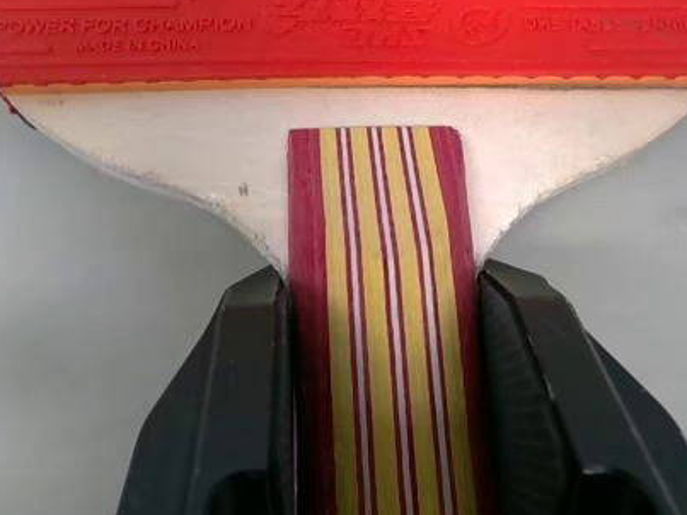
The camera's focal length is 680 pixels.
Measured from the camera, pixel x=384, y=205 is 9 centimeters away.
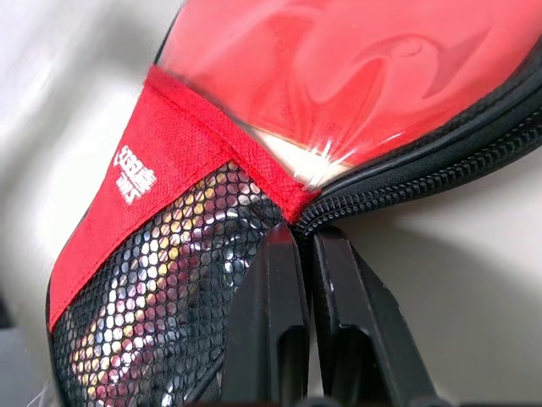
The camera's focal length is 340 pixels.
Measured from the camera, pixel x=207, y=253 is 11 centimeters away.
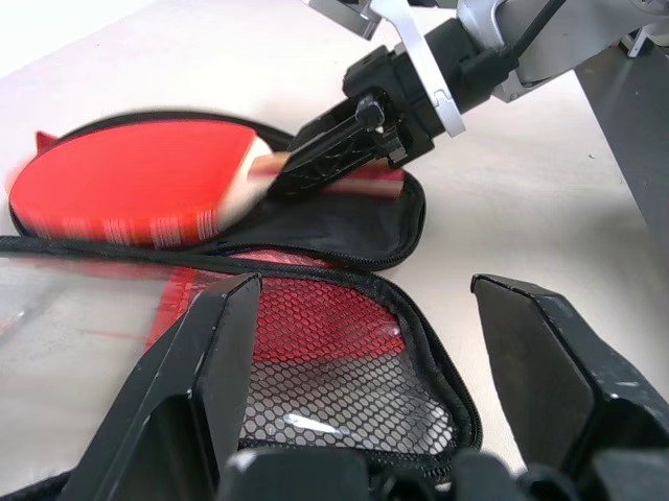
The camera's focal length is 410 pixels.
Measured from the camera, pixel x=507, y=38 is 19 centimeters away.
